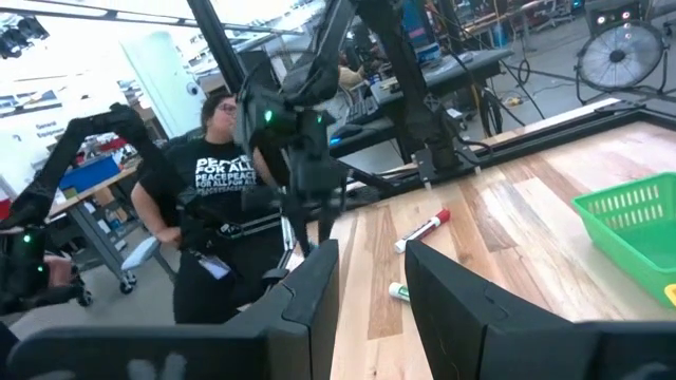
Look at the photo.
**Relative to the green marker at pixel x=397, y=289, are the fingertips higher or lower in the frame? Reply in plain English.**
In the frame, the fingertips appear higher than the green marker at pixel x=397, y=289.

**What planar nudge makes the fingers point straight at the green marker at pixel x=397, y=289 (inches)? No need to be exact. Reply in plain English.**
About 3 inches to the right and 9 inches down.

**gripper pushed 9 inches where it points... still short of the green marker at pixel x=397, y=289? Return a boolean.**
true

